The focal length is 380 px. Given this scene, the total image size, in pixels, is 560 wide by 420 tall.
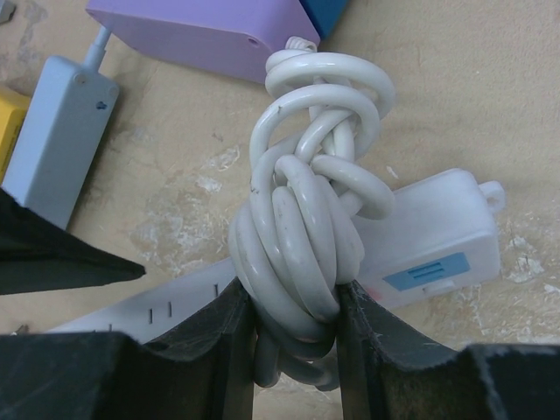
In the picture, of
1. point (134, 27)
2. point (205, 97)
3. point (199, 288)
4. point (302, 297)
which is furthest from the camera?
point (205, 97)

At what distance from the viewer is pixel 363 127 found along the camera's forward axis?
0.458 ft

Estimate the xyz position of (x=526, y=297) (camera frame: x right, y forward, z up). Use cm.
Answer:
(13.0, 19.1, -4.7)

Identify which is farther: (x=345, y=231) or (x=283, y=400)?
(x=283, y=400)

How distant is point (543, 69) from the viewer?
0.191 metres

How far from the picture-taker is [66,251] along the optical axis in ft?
0.533

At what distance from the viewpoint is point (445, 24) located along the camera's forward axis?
212 millimetres

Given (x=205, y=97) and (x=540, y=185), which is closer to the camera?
(x=540, y=185)

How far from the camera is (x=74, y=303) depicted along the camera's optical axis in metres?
0.328

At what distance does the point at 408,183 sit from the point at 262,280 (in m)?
0.135

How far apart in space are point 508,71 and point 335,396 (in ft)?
0.703

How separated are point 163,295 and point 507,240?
18.3cm

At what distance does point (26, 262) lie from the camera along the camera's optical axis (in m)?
0.155

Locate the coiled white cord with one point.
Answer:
(310,174)

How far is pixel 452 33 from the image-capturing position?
0.688 ft

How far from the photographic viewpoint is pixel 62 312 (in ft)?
1.093

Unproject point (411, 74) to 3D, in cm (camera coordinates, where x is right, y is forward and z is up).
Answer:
(7.7, 21.9, 7.9)

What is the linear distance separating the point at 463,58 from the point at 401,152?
62 mm
